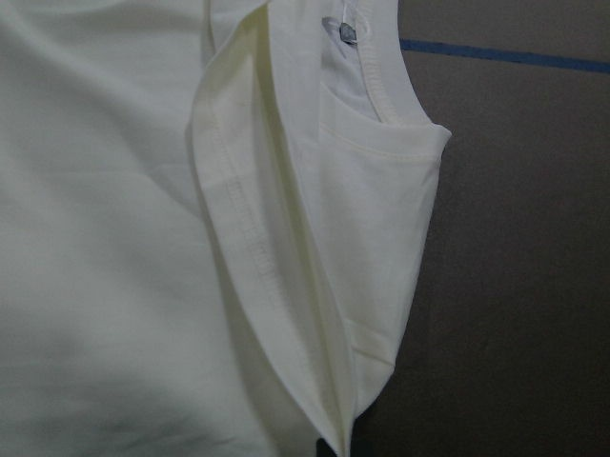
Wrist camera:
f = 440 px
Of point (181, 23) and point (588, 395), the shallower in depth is point (588, 395).
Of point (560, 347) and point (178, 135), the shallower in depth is point (560, 347).
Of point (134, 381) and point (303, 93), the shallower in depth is point (134, 381).
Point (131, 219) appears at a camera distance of 21.2 centimeters.
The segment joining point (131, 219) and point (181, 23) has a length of 13.9 centimeters.
